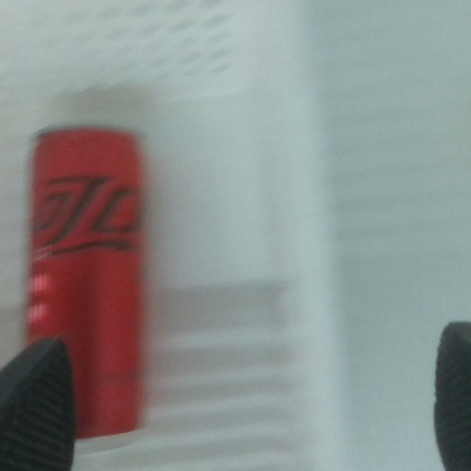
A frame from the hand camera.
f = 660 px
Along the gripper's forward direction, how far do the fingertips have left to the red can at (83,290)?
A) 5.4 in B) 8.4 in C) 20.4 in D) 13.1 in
A)
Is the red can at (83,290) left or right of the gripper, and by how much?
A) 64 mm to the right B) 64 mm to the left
B)
